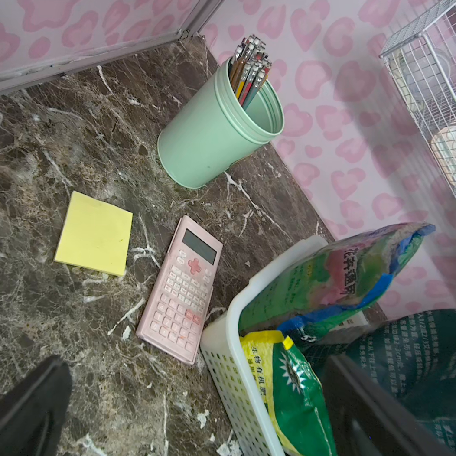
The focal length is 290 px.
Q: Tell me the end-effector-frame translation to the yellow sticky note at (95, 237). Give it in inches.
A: left 4.5, down 3.6 and forward 8.5
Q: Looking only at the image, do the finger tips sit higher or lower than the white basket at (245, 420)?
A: Higher.
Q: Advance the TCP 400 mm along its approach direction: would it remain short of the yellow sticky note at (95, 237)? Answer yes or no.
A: No.
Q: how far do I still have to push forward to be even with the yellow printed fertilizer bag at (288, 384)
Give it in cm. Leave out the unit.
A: 11.1
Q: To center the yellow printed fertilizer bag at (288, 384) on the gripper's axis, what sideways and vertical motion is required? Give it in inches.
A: right 3.4 and down 6.9
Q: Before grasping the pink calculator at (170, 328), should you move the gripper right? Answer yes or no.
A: No.
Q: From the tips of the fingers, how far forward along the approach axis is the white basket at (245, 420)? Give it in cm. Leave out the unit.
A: 12.0
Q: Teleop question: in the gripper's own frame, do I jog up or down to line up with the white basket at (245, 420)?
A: down
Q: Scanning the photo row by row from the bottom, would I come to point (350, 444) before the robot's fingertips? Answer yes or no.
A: Yes.
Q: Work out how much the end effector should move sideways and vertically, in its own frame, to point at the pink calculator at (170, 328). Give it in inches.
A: left 1.2 and down 7.2
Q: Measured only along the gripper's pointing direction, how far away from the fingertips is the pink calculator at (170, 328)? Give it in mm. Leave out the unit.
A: 179
